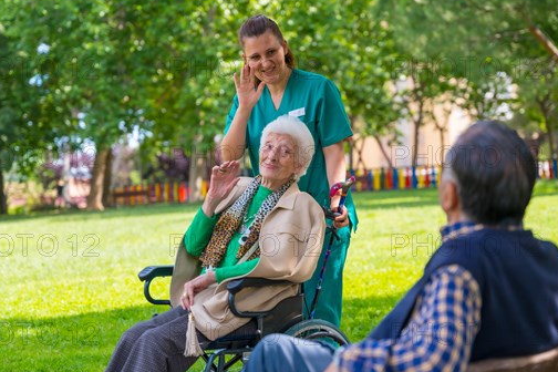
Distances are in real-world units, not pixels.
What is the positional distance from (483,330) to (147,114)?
101 ft

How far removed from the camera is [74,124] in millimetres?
36776

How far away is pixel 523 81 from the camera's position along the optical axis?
103ft

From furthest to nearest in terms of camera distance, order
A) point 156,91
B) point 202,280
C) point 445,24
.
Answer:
point 156,91, point 445,24, point 202,280

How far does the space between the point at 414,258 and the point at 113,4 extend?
816 inches

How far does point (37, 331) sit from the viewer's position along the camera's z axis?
8544 mm

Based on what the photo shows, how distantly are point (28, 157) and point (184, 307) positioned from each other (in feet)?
115

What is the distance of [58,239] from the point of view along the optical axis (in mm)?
19666

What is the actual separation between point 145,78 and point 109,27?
243 cm

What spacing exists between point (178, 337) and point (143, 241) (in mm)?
13409

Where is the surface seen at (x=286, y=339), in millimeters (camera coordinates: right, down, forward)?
(20, 425, 2898)

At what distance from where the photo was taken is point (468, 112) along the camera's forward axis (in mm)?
45637

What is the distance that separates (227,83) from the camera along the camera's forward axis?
94.0 ft

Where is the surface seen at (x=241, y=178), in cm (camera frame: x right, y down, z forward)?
(-17, -3, 480)

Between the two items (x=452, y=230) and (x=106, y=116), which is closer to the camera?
(x=452, y=230)

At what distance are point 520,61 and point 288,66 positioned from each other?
2630 centimetres

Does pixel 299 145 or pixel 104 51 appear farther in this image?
pixel 104 51

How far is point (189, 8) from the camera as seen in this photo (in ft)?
101

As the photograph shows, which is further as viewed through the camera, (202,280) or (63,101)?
(63,101)

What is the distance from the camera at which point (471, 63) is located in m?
27.1

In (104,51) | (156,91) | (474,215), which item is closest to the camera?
(474,215)

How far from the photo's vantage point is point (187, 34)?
3119 centimetres

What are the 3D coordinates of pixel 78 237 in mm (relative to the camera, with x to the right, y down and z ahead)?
(-3820, 979, 19854)
